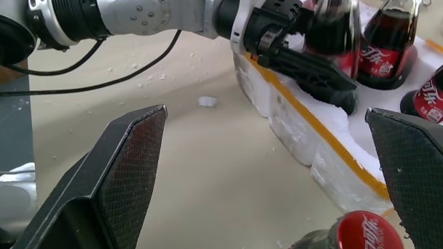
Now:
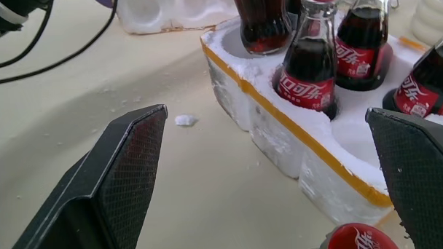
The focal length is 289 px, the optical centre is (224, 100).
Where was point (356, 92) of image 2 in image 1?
[376, 91]
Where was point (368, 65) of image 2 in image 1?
[391, 66]
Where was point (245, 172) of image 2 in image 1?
[260, 155]
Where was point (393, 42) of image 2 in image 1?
[419, 44]
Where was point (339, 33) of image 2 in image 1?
[366, 32]
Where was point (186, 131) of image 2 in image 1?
[208, 112]
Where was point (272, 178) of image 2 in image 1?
[285, 163]
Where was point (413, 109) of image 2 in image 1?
[430, 113]
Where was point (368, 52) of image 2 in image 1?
[392, 53]
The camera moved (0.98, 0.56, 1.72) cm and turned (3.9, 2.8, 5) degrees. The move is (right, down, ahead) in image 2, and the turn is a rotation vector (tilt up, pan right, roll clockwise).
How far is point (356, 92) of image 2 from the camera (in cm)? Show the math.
In image 1: (376, 91)
Lens distortion: small
With the camera's turn undone = (376, 91) rotated by (-3.9, -2.8, -5) degrees = (358, 98)
Shift in y = 98 − 92 = 6 px, too small to triangulate
Depth by eye ≈ 29.2 cm
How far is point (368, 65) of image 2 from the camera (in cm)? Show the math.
In image 1: (391, 66)
Lens distortion: small
With the camera's turn undone = (391, 66) rotated by (-3.9, -2.8, -5) degrees = (369, 73)
Shift in y = 73 − 65 = 8 px, too small to triangulate
Depth by eye ≈ 28.0 cm
